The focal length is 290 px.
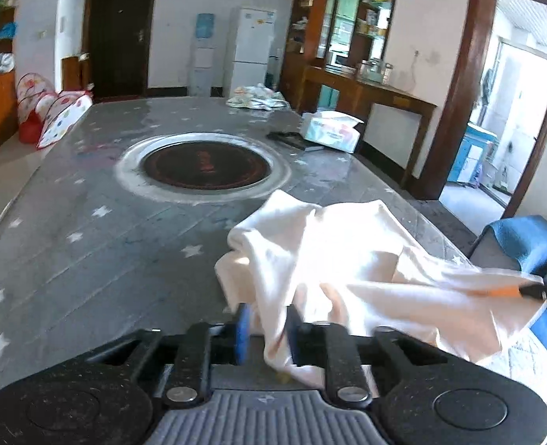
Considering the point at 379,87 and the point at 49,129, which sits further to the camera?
the point at 49,129

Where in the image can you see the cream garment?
(327, 250)

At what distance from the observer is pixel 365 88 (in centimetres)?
161.8

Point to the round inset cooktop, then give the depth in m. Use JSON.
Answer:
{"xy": [205, 166], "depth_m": 0.496}

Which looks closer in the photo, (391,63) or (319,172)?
(319,172)

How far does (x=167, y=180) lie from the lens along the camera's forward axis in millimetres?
437

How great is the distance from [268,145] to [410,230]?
351 mm

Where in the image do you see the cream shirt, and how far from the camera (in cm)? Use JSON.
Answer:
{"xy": [343, 262], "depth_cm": 28.4}

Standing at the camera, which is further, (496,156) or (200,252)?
(496,156)

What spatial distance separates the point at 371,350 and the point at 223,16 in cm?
453.6

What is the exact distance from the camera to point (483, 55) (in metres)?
1.477

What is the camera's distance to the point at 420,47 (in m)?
1.842

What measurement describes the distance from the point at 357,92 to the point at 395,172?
0.980 meters

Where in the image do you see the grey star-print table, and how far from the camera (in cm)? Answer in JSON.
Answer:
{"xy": [88, 239], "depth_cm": 29.4}

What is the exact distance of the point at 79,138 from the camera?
551 mm

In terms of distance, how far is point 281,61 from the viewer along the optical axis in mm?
4070

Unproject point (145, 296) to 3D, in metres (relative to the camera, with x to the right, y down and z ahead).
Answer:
(-0.119, 0.067, 0.245)

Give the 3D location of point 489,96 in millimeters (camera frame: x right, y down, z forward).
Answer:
(2654, -1595, 2607)

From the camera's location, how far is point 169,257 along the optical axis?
0.295m

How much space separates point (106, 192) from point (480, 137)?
10.320ft

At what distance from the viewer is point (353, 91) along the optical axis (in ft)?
5.475
